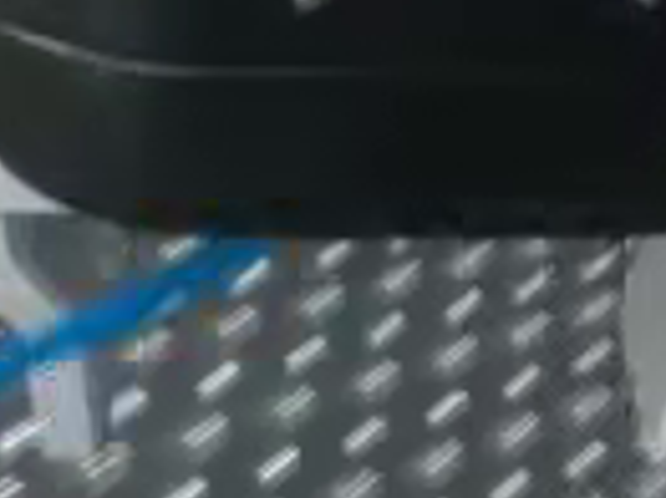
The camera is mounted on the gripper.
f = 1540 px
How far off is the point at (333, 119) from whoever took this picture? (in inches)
3 in
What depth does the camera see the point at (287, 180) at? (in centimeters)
9 cm
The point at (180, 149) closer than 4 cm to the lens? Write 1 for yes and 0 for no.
0
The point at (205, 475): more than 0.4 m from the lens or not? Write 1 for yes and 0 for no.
0
